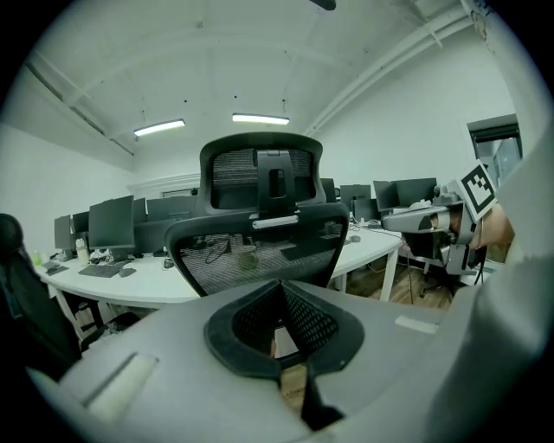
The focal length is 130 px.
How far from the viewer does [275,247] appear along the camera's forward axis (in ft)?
1.037

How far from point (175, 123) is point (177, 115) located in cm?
58.3

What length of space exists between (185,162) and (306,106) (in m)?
3.015

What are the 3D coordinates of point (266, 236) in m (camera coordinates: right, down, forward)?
(-0.028, 0.040, 0.294)

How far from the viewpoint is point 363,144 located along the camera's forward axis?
1760mm

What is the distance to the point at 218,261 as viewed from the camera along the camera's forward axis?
289 millimetres

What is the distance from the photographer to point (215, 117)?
86.50 inches

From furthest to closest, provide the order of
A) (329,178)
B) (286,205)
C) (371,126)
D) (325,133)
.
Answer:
(325,133) → (371,126) → (329,178) → (286,205)

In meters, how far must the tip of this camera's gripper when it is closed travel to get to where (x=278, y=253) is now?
0.220

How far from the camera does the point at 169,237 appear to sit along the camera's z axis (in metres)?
0.236

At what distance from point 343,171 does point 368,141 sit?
2.382ft

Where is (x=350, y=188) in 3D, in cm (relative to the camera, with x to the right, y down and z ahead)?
(79.3, -34.4, 131.8)

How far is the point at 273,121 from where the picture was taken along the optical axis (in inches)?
86.08

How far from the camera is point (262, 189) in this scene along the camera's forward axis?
0.692 ft

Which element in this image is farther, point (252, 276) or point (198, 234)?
point (252, 276)

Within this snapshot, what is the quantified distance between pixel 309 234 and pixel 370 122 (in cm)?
243.3

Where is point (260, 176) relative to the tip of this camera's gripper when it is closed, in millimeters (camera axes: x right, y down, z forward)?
(-38, -124, 96)

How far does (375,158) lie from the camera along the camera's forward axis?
1636mm

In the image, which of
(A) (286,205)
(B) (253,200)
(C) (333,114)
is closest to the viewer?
(A) (286,205)

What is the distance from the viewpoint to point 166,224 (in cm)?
73.9

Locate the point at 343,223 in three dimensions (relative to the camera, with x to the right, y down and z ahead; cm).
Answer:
(19.5, 1.3, 36.8)

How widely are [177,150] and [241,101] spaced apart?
1856 mm

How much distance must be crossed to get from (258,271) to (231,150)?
11.65 inches

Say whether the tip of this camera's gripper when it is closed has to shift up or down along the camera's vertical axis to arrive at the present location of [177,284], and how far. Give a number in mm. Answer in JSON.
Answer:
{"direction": "down", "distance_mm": 204}

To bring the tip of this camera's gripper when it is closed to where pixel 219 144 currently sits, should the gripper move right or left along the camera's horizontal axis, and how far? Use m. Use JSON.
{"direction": "left", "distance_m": 0.118}

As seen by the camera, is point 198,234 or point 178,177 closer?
point 198,234

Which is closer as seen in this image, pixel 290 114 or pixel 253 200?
pixel 253 200
